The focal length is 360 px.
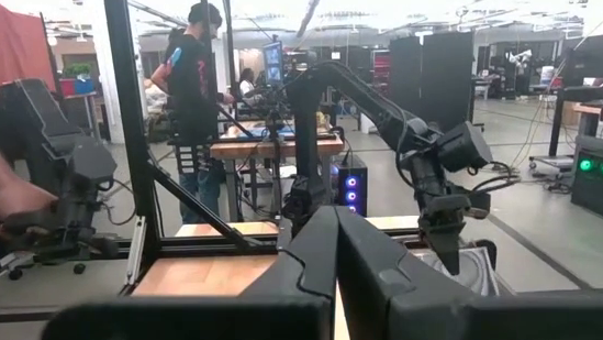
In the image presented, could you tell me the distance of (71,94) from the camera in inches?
178.09

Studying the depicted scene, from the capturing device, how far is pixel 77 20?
4632 millimetres

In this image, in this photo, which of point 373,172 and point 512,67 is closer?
point 373,172

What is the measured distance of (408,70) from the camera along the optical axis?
5.070 meters

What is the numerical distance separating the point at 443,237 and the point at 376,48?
200.95 inches

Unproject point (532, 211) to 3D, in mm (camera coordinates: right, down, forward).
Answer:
(2108, 381, 3190)

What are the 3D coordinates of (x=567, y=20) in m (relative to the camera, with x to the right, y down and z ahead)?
(3.684, -2.067, 4.779)

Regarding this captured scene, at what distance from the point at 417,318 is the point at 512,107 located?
6.137 metres

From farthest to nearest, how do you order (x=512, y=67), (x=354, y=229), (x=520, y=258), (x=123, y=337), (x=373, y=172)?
(x=512, y=67) → (x=373, y=172) → (x=520, y=258) → (x=354, y=229) → (x=123, y=337)

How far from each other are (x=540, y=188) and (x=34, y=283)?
14.806 ft

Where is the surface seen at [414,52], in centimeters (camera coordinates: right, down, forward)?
(160.8, -166.7, 496.2)

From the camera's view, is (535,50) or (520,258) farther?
(535,50)

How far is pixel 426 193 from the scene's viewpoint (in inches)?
23.24

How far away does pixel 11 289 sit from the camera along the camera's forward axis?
215.5cm

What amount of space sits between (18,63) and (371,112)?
299.4 centimetres

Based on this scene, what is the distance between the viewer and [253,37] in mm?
5010

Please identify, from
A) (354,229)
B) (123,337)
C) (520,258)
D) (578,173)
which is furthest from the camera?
(578,173)

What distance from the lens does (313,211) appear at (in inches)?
32.43

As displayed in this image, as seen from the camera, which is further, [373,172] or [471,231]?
[373,172]

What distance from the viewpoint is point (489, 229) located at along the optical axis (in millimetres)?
2890

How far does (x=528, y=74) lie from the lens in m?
5.045

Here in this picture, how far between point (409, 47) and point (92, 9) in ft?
14.216

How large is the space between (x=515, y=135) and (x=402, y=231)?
514.8 centimetres
